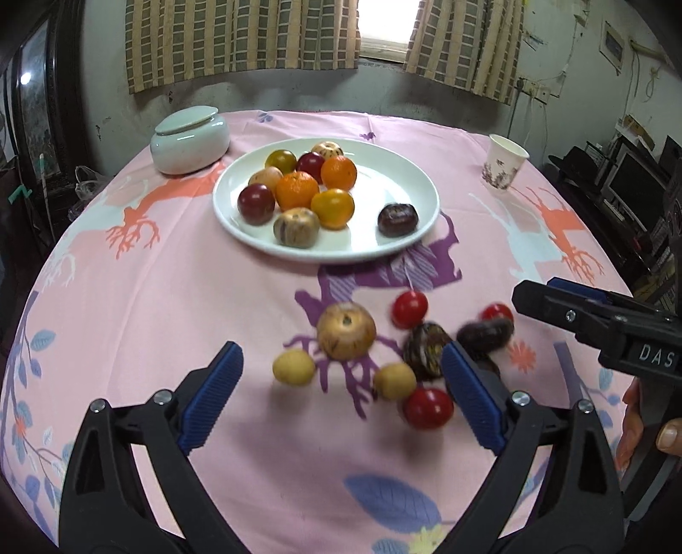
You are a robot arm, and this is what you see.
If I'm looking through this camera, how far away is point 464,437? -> Looks like 0.145 m.
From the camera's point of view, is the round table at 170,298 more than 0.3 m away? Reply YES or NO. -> NO
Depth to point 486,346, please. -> 0.166 m from the camera.
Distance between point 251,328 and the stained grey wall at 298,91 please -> About 0.976 m.
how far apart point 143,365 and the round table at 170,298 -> About 0.066 m, straight-line.
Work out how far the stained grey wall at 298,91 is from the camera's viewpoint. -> Depth: 0.829 m.
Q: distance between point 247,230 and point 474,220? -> Roughly 0.276 m in a straight line.
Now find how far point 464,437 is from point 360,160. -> I get 0.355 m.
